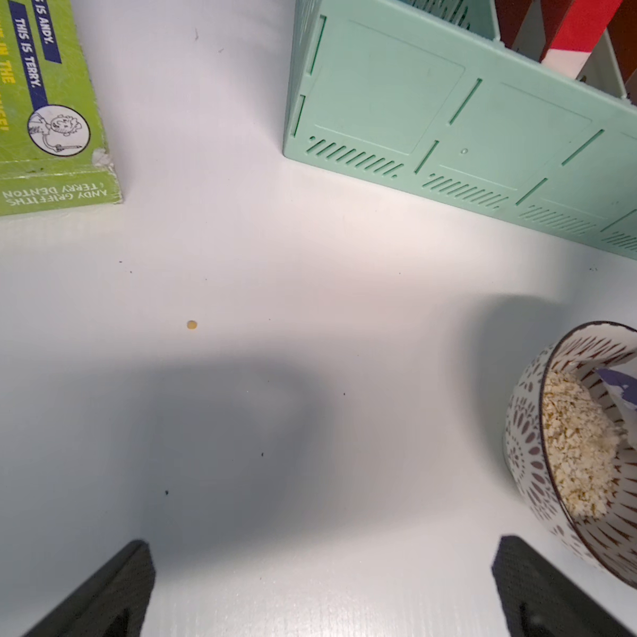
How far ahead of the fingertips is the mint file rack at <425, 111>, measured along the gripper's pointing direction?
153 mm
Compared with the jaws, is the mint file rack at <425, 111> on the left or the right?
Right
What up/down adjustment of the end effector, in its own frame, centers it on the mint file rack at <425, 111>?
Up 104 mm
